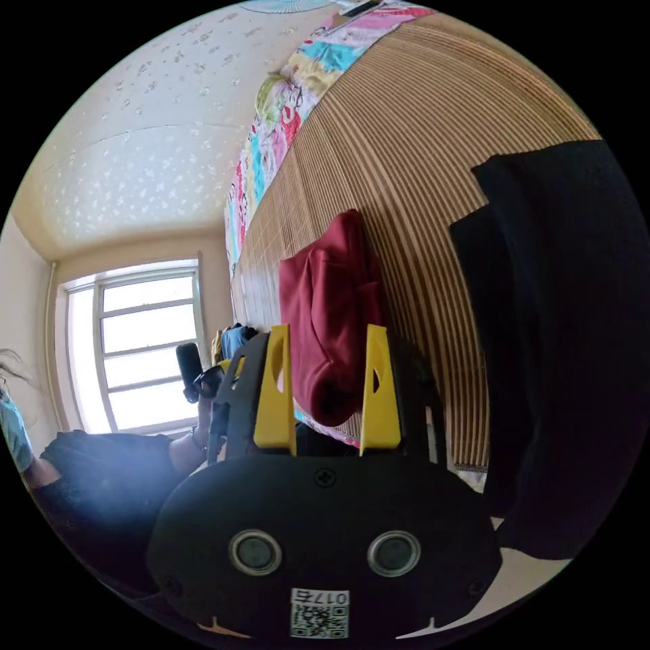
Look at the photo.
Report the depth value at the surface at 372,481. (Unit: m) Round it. 0.04 m.
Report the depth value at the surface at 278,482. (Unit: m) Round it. 0.04 m.
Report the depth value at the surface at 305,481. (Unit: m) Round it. 0.04 m.
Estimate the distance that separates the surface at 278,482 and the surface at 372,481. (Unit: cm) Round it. 3 cm.
